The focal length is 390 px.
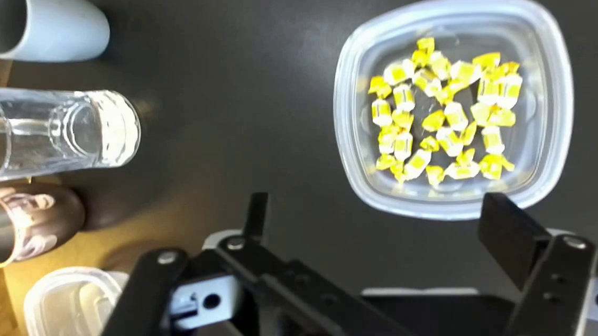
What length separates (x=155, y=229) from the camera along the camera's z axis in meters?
0.49

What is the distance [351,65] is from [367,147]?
79mm

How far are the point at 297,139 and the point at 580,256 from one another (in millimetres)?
315

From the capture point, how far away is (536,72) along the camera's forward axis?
12.32 inches

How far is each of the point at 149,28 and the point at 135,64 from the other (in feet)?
0.15

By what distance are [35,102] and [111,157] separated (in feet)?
0.32

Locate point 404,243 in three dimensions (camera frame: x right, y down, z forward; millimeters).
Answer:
(104, 75, 382)

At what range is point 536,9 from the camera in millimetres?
294

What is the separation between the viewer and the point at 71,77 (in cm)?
51.0

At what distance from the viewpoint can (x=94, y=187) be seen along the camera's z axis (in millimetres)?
522

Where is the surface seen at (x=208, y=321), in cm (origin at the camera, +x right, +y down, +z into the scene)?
(-2.7, 4.6, 11.7)

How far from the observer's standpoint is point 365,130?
0.37 m

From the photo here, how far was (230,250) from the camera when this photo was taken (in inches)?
4.42

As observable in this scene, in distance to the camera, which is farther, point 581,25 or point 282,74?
point 282,74

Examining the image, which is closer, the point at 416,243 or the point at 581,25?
the point at 581,25

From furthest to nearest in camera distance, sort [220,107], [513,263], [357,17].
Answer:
1. [220,107]
2. [357,17]
3. [513,263]

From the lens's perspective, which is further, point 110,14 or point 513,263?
point 110,14

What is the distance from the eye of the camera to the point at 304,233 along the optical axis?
0.42 meters

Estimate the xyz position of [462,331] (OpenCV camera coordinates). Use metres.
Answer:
(0.036, 0.036, 0.083)

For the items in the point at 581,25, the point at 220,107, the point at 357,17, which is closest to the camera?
the point at 581,25

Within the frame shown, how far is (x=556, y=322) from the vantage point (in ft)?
0.25

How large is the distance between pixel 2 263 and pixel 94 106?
0.20 meters

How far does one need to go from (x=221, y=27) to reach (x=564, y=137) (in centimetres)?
34.0
